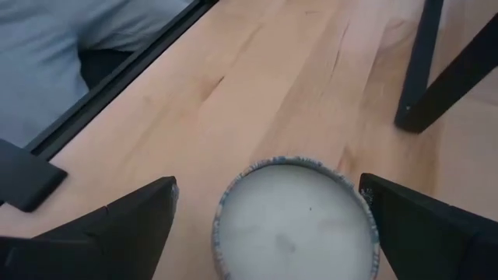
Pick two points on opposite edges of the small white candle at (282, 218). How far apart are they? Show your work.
True size ≈ 5.6 cm
Opposite edges: (215, 218), (373, 218)
Size in the image = 373 - 215 = 158 px
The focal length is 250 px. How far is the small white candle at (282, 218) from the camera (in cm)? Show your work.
Distance from the camera = focal length · true size / size in the image = 250 · 5.6 / 158 = 8.9 cm
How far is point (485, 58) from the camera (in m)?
0.105
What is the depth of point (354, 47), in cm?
19.9
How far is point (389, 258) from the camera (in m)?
0.088
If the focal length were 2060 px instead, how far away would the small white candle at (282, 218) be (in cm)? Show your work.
Distance from the camera = focal length · true size / size in the image = 2060 · 5.6 / 158 = 73.0 cm
